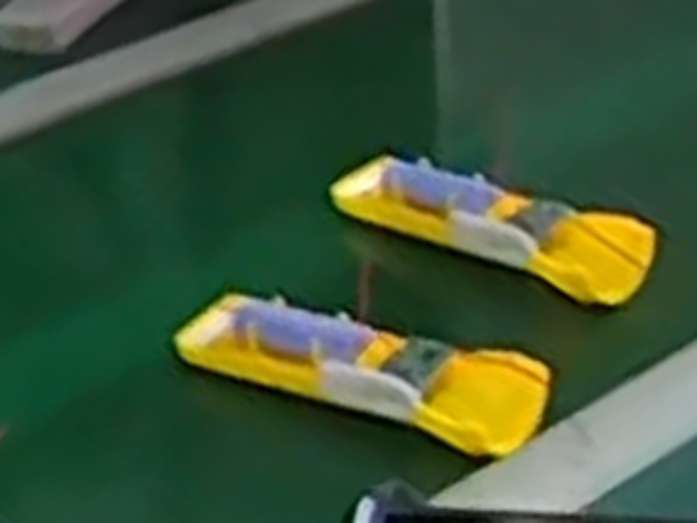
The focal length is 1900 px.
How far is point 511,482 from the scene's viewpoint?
0.756 meters

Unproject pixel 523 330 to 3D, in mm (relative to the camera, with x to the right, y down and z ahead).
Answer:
(82, 32, 882)

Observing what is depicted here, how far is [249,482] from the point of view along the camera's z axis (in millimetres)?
878

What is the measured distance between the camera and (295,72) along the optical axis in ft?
3.809

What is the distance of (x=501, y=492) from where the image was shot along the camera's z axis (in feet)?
2.493

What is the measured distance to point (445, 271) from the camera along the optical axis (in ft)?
2.987

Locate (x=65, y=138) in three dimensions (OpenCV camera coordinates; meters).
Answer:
(-0.164, -0.071, 1.115)

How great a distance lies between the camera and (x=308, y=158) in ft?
3.804

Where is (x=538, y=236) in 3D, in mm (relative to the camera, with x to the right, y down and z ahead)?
(87, -11, 866)

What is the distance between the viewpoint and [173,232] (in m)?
1.116

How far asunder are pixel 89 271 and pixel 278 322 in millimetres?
317

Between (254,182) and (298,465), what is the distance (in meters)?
0.330

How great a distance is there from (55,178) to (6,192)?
0.096 feet

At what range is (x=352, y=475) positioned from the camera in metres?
0.795

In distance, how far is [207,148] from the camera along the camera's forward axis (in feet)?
3.725
